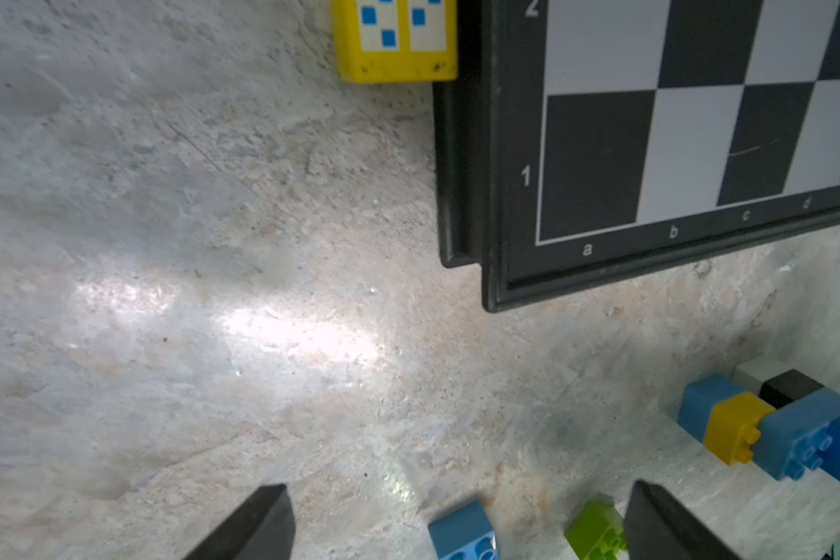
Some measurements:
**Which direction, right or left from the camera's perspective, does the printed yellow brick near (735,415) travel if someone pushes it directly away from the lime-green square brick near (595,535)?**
right

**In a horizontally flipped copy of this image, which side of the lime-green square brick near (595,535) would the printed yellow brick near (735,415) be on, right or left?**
left

